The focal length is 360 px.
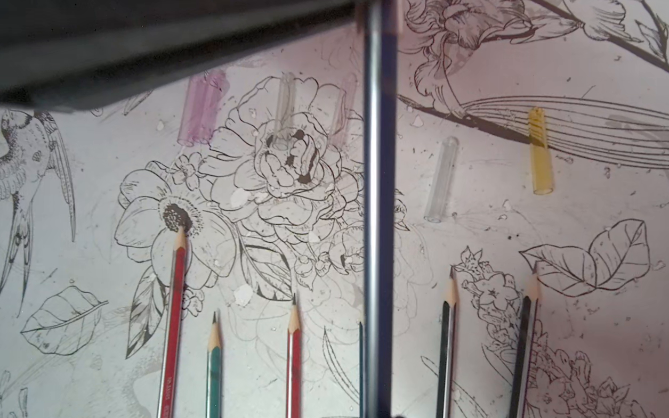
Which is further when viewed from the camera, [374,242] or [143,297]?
[143,297]

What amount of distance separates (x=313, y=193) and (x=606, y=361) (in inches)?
7.12

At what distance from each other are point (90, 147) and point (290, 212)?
6.15 inches

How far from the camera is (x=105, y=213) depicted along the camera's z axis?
0.257 m

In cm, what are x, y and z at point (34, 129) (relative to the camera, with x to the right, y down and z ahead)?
(-21.5, -5.2, 29.2)

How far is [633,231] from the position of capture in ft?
0.577

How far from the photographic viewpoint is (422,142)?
0.716ft

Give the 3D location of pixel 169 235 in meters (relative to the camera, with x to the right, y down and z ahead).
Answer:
(-0.103, 0.017, 0.241)

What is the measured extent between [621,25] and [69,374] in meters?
0.389

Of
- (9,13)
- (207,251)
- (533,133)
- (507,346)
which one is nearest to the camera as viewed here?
(9,13)

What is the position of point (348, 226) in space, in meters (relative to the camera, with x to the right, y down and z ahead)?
(0.009, 0.010, 0.215)

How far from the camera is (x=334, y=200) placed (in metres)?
0.222

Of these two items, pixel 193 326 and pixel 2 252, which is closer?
pixel 193 326

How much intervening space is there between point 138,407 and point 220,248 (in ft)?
0.315

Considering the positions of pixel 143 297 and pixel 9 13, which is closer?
pixel 9 13

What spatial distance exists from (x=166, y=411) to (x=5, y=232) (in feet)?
0.562

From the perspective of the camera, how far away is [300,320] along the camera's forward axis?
206mm

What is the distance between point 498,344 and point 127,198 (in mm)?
246

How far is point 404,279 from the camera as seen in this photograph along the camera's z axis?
0.650ft

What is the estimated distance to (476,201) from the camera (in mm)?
201

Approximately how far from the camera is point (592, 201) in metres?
0.185

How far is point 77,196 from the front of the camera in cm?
26.7

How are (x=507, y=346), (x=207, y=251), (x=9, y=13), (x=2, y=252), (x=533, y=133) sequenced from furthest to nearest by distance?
(x=2, y=252) → (x=207, y=251) → (x=533, y=133) → (x=507, y=346) → (x=9, y=13)
